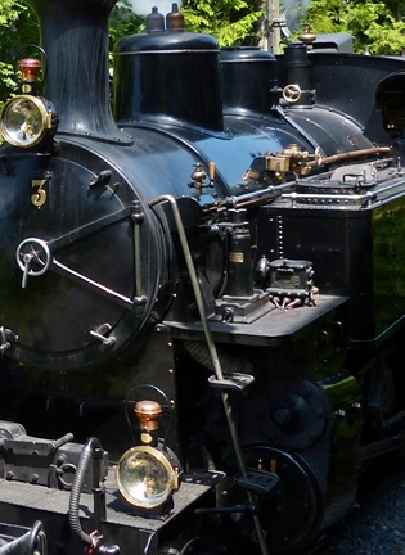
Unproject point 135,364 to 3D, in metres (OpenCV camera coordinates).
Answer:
(-0.29, 0.38, 4.11)

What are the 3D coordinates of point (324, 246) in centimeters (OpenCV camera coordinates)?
(59, -15, 457)

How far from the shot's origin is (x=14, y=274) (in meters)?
4.14

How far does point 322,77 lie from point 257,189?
7.29ft

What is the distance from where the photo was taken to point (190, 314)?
4158mm

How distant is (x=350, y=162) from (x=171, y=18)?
5.64 feet

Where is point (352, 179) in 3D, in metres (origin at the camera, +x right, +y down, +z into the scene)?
(0.80, -0.52, 5.06)

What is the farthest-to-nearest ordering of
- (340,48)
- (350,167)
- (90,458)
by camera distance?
1. (340,48)
2. (350,167)
3. (90,458)

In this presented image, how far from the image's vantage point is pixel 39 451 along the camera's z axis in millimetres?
3990

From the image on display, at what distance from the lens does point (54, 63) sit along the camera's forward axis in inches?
168

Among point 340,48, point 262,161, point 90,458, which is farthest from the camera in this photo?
point 340,48

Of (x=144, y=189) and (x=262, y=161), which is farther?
(x=262, y=161)

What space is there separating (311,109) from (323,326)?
2709mm

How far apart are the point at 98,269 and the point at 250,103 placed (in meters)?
2.59

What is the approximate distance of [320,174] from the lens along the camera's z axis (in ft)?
18.5

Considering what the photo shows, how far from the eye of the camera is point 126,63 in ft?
17.0

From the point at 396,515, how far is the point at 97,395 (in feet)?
7.74

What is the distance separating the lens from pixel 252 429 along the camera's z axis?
170 inches

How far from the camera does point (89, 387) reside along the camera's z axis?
4.21 metres

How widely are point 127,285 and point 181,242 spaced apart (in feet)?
0.98

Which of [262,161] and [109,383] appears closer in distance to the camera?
[109,383]

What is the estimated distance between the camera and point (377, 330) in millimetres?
4604

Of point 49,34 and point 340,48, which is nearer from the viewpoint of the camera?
point 49,34
